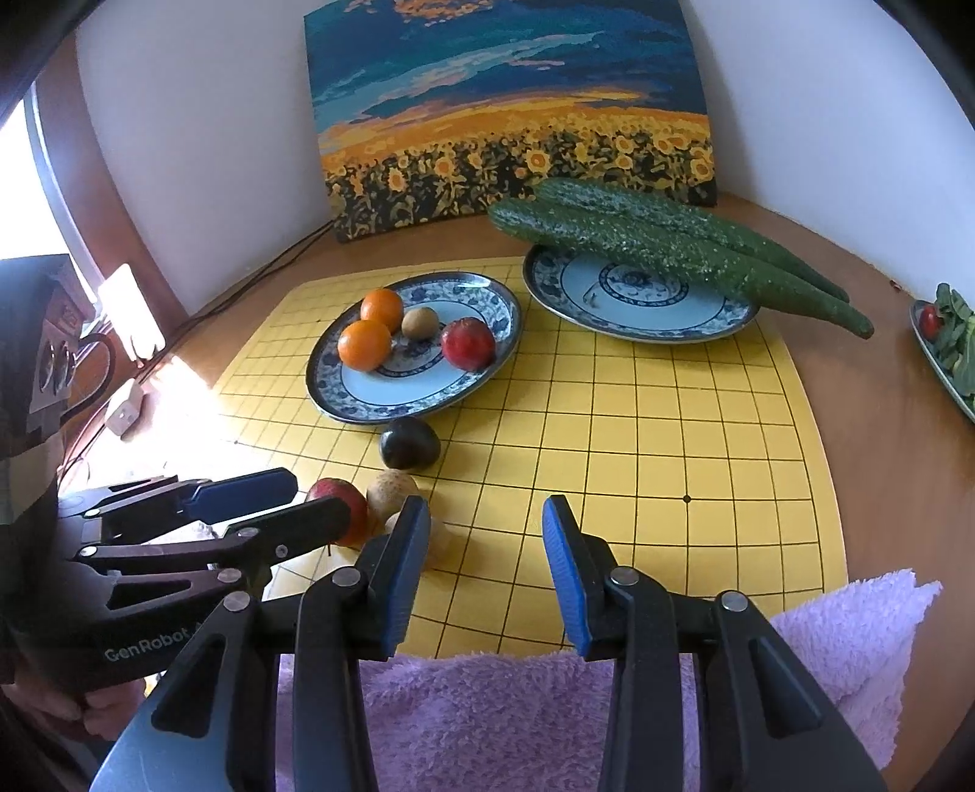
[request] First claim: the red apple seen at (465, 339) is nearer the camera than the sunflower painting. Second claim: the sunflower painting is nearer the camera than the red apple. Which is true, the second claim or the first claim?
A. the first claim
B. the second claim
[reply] A. the first claim
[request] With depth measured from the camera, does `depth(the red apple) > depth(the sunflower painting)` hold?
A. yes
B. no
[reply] B. no
